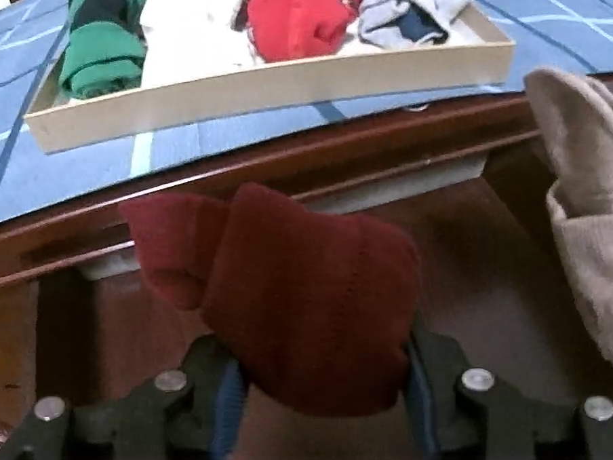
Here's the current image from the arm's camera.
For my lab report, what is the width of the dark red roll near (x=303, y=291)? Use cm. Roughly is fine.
4
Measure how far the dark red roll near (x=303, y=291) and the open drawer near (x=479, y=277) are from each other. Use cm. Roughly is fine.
28
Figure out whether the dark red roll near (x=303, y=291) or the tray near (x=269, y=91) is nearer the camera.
dark red roll
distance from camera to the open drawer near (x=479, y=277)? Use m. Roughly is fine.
0.33
